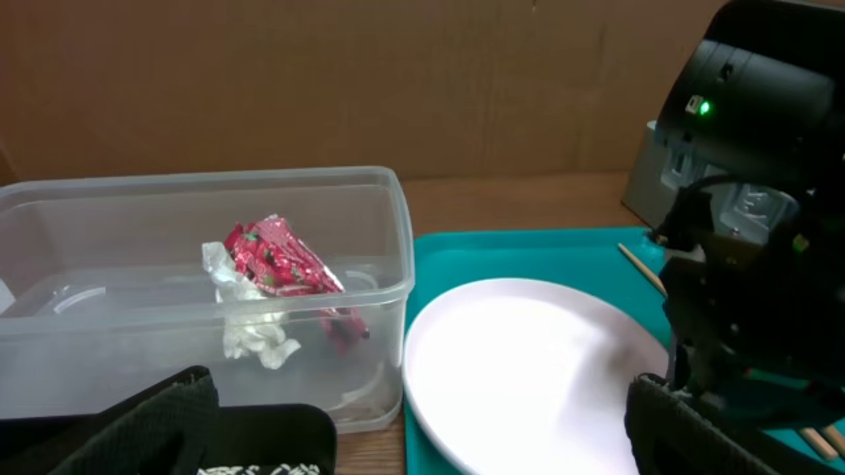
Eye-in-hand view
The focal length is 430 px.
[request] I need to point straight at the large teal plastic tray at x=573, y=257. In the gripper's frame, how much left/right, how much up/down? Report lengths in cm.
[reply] Right by 15.2 centimeters; down by 13.7 centimeters
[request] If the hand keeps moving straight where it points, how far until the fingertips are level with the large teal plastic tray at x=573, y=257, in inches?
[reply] 12.3 inches
